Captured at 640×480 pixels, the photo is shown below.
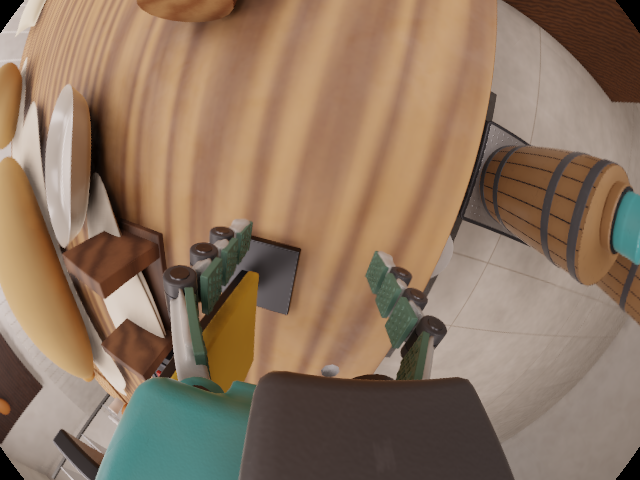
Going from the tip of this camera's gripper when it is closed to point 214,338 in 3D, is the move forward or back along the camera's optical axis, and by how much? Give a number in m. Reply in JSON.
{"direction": "back", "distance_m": 0.059}

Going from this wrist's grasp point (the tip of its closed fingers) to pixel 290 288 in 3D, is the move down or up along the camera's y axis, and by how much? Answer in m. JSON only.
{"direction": "down", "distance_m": 0.036}

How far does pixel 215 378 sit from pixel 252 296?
5.8cm

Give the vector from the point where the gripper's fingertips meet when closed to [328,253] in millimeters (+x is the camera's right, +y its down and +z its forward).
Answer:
(13, 1, 62)

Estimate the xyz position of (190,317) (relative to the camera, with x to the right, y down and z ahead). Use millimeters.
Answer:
(-43, 25, 64)

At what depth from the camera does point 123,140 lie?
19.0 cm

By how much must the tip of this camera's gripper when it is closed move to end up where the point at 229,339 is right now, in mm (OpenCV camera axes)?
(-43, 42, -40)

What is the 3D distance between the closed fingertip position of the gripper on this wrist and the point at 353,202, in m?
0.068

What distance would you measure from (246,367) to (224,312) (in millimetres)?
87

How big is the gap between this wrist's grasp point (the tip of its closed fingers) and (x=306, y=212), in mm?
61

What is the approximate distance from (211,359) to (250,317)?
0.188ft

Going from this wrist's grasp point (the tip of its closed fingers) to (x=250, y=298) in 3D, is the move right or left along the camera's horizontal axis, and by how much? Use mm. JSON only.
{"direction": "left", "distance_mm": 38}

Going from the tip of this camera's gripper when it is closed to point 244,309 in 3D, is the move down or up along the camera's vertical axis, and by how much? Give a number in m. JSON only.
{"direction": "down", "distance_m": 0.029}

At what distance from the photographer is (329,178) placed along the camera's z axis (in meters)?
0.185

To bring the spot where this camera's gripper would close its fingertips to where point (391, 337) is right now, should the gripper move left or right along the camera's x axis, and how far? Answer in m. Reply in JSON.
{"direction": "right", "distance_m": 0.043}

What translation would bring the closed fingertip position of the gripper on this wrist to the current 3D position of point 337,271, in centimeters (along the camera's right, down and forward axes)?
(2.2, 1.8, 6.8)

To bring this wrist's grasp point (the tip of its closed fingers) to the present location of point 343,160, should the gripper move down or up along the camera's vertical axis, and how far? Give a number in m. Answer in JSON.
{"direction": "up", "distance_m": 0.076}

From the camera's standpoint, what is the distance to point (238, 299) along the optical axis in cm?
11.7

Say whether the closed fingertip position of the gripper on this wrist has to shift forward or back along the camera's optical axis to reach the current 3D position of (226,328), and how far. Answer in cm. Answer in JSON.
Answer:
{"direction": "back", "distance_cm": 4.7}

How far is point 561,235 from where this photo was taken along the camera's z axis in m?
0.360
